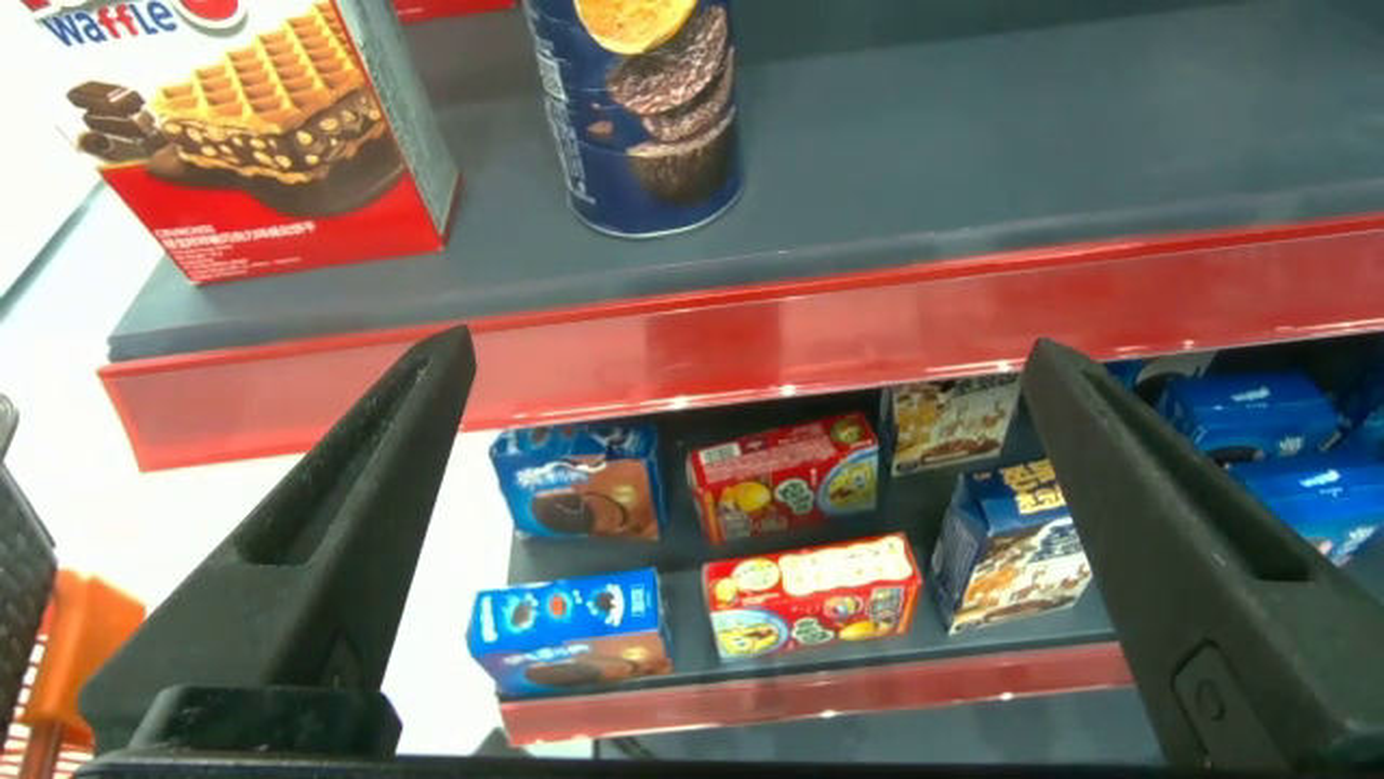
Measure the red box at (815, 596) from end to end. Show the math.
True size ≈ 13.2 cm
Opposite edges: (710, 613), (921, 580)
Size in the image = sqrt((921 - 710)^2 + (613 - 580)^2) = 214 px
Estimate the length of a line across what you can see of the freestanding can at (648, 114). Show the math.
True size ≈ 5.3 cm
Opposite edges: (549, 120), (733, 110)
Size in the image = sqrt((733 - 549)^2 + (120 - 110)^2) = 184 px
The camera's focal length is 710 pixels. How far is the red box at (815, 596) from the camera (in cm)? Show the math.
Depth = focal length * true size / size in the image = 710 * 13.2 / 214 = 43.8 cm
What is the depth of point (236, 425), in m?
0.22
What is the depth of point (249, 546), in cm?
8.0
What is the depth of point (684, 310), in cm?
20.8
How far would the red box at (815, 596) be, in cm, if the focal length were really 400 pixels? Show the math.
Depth = focal length * true size / size in the image = 400 * 13.2 / 214 = 24.7 cm
